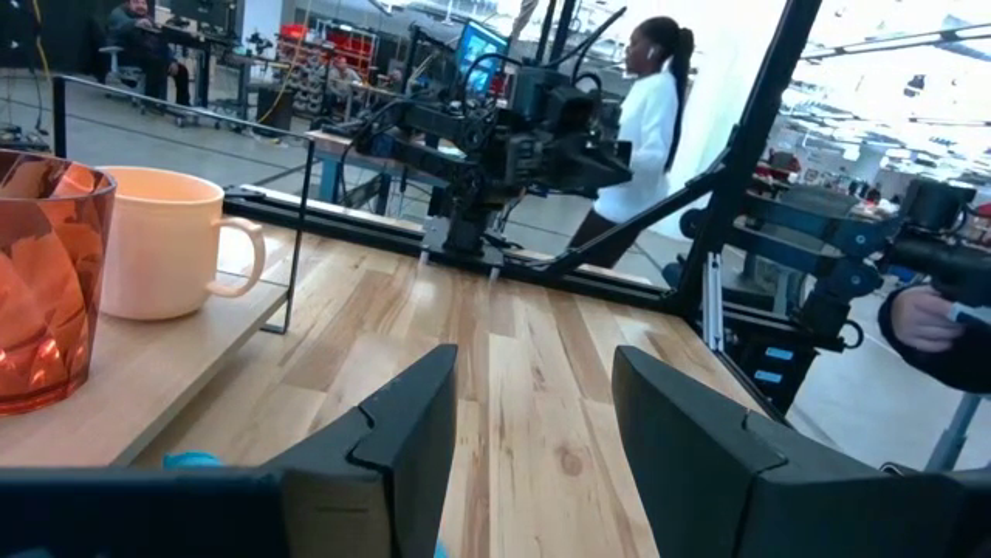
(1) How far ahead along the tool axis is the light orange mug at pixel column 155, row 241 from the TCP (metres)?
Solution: 0.209
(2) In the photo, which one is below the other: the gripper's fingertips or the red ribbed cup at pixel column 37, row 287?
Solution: The gripper's fingertips.
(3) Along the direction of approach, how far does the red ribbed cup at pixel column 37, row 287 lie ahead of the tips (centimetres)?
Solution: 11.6
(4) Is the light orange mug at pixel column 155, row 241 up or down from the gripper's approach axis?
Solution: down
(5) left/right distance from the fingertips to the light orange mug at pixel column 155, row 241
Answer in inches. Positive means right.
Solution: -9.0
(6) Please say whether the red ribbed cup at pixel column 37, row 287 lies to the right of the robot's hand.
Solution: Nope.
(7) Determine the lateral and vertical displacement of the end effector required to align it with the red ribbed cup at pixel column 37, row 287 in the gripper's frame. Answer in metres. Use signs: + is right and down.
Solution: [-0.222, 0.024]
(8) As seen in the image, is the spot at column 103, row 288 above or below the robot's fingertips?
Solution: Above.
